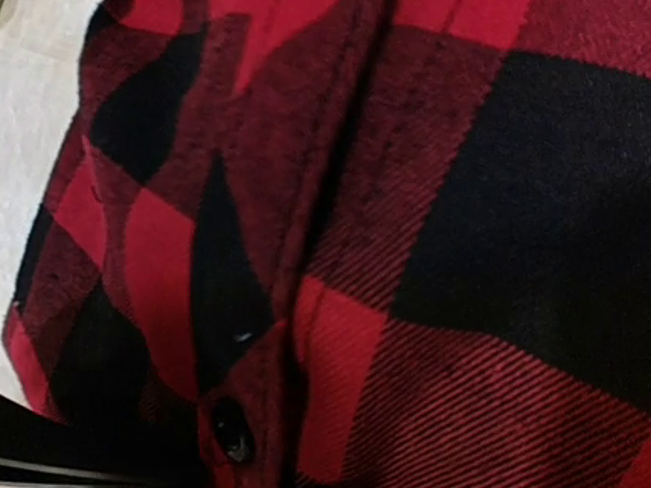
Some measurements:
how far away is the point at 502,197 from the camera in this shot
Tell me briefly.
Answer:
Depth: 7.2 cm.
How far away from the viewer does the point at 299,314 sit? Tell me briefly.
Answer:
Close to 8.8 cm.
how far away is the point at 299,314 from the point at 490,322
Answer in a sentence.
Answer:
It comes to 3.3 cm.
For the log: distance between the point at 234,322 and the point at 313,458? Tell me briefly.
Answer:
approx 3.0 cm
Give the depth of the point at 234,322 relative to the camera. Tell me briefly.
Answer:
Looks like 9.5 cm.
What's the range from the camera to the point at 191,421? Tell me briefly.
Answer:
Estimated at 10.9 cm.
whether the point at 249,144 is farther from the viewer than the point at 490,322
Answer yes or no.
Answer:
yes
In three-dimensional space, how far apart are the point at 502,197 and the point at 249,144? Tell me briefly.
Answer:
Close to 4.7 cm.
